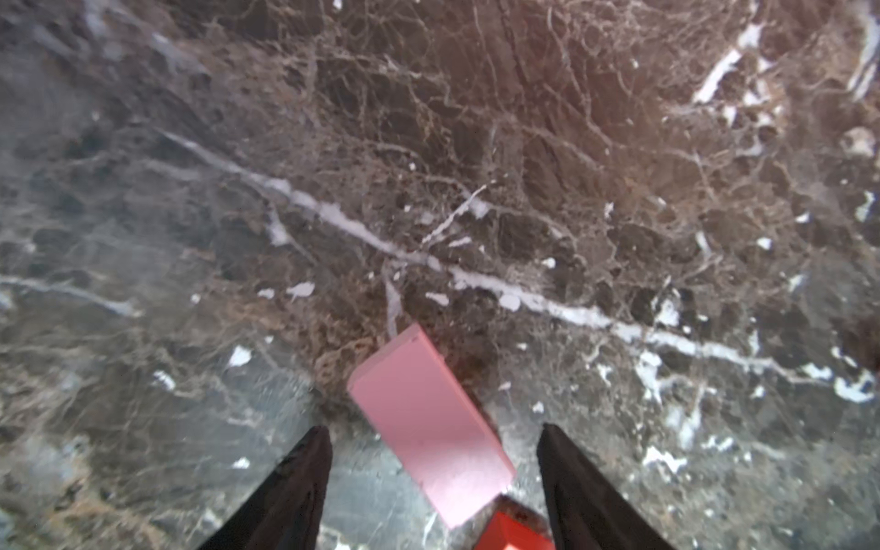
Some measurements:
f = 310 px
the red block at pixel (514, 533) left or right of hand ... right
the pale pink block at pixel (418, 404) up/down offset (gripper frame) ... 0.6 cm up
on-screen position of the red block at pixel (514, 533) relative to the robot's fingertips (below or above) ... below
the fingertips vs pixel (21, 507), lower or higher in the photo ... higher
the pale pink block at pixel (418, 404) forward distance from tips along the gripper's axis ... 0.8 cm
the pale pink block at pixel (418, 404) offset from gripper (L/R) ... 0.5 cm left
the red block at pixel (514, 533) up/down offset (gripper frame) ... 4.8 cm down
